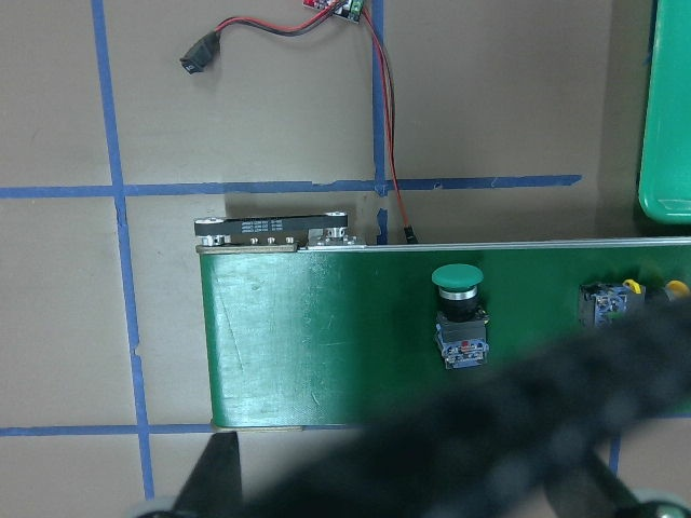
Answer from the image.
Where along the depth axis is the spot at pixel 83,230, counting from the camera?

About 0.468 m.

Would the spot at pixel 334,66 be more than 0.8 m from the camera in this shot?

Nope

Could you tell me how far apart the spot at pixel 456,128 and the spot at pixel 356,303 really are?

roughly 0.185 m

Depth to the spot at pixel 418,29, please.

Approximately 0.437 m.

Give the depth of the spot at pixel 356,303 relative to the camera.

0.409 m from the camera.

